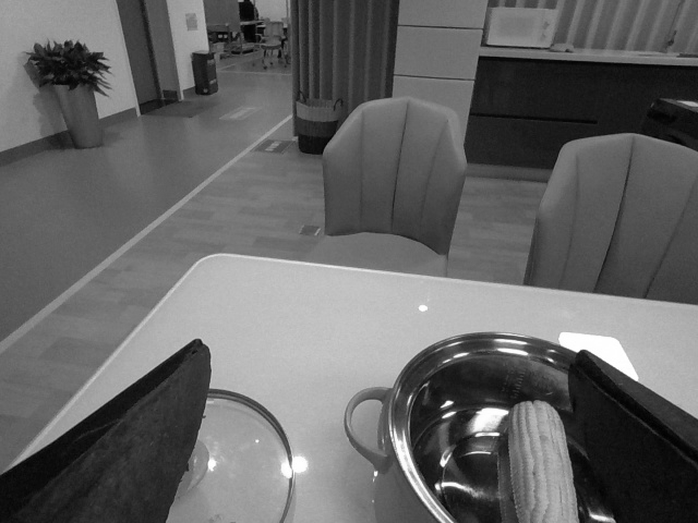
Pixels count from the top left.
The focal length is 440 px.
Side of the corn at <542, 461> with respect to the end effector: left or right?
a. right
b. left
a.
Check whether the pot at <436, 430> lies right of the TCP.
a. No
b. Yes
b.
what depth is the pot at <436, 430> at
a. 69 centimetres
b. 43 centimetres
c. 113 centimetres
b.
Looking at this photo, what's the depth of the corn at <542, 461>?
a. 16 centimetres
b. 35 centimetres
b.
